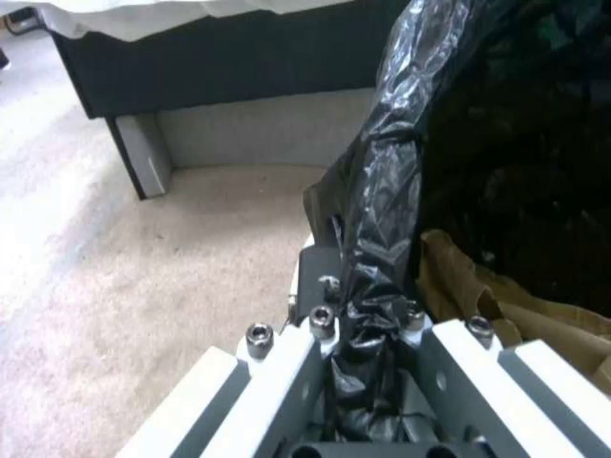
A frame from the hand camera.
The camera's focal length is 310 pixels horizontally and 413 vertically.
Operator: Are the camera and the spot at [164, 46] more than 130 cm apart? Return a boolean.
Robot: False
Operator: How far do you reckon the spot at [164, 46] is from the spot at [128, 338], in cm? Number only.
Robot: 40.8
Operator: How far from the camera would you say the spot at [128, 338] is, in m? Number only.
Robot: 0.537
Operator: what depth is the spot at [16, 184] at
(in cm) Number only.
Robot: 95.5
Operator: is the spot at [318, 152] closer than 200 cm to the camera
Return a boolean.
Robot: True
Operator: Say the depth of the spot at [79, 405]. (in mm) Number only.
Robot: 471
